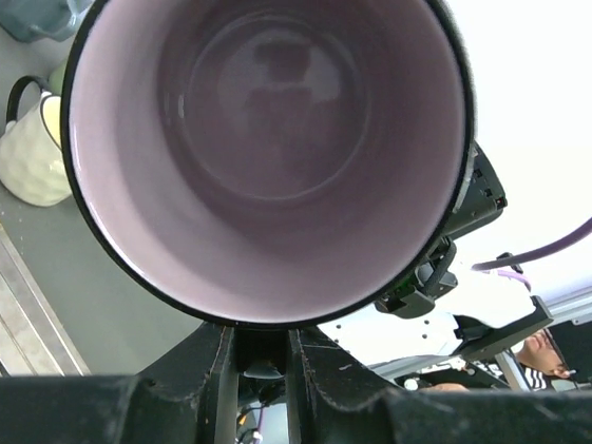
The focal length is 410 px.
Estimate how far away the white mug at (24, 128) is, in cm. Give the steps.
Actual size ≈ 12.9 cm
Endpoints: (19, 80), (34, 204)
Apparent size = √((34 - 19)² + (204 - 80)²) = 125 px
Distance from the camera = focal length × actual size / apparent size = 410 × 12.9 / 125 = 42.3 cm
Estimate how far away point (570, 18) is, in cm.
59.0
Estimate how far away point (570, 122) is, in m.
0.64
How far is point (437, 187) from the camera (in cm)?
9.3
